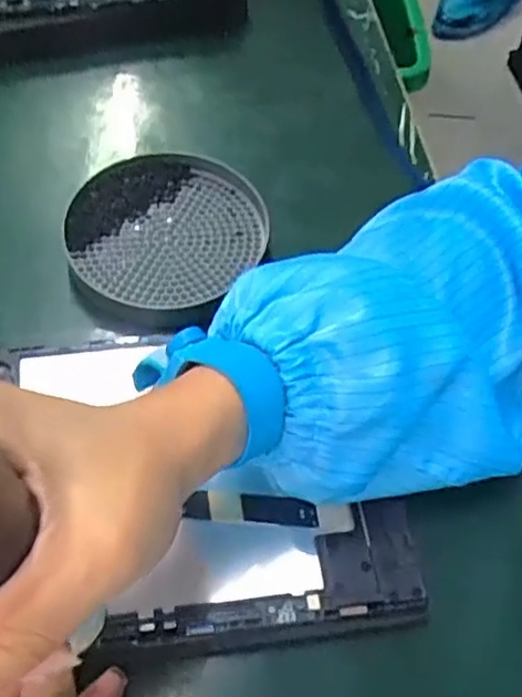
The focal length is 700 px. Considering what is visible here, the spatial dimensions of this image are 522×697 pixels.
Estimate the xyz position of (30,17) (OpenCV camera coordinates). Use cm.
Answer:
(-15.5, -22.1, 47.5)

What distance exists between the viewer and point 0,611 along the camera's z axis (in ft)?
0.501

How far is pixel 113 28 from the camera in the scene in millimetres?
490

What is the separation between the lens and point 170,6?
478 millimetres

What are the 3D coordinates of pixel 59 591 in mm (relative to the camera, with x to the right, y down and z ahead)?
(-48, 58, 159)

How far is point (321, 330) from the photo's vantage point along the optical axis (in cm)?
25.3

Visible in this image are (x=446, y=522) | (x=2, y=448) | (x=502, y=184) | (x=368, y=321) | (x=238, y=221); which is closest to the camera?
(x=2, y=448)

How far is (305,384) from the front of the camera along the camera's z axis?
0.248m

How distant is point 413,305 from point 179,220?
0.587 feet

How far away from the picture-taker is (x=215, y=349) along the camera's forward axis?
0.258 m

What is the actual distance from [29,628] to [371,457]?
0.148 metres

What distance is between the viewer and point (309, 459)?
0.262 meters

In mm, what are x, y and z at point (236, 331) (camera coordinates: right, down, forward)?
(-9, -6, 260)

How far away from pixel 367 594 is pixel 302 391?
106mm

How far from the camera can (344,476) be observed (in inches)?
10.44

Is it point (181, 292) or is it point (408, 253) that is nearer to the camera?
point (408, 253)

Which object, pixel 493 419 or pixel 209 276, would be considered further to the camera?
pixel 209 276

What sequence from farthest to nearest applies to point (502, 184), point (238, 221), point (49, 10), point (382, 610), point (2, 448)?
1. point (49, 10)
2. point (238, 221)
3. point (502, 184)
4. point (382, 610)
5. point (2, 448)

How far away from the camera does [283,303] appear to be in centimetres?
25.9

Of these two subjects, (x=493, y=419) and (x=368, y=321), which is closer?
(x=368, y=321)

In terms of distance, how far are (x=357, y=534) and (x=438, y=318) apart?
102 millimetres

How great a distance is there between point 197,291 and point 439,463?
15.8cm
